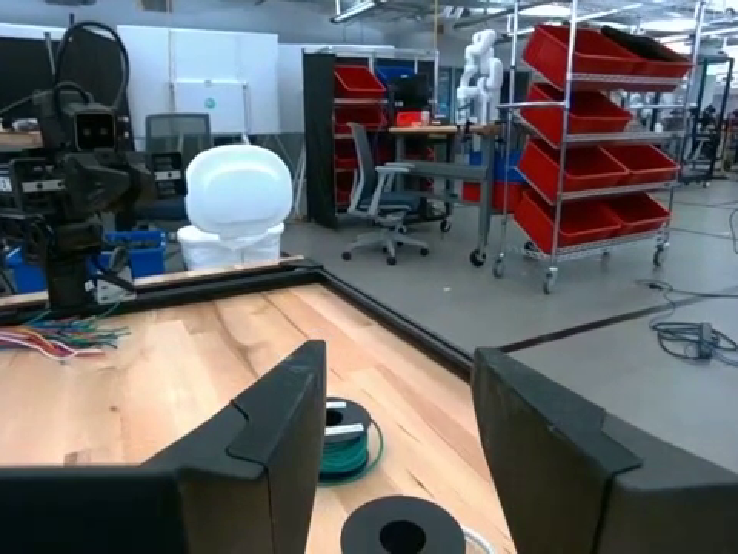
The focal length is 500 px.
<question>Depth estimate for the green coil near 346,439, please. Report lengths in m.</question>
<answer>About 0.384 meters.</answer>
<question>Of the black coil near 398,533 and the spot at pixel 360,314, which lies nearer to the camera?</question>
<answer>The black coil near 398,533.</answer>
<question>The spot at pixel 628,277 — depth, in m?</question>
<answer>About 3.338 meters.</answer>
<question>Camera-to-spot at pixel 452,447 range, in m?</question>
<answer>About 0.405 meters.</answer>
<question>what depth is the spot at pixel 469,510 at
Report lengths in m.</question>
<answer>About 0.337 meters.</answer>
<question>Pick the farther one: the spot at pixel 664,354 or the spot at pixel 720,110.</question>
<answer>The spot at pixel 720,110.</answer>
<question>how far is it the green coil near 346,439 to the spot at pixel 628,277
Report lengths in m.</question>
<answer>About 3.430 meters.</answer>
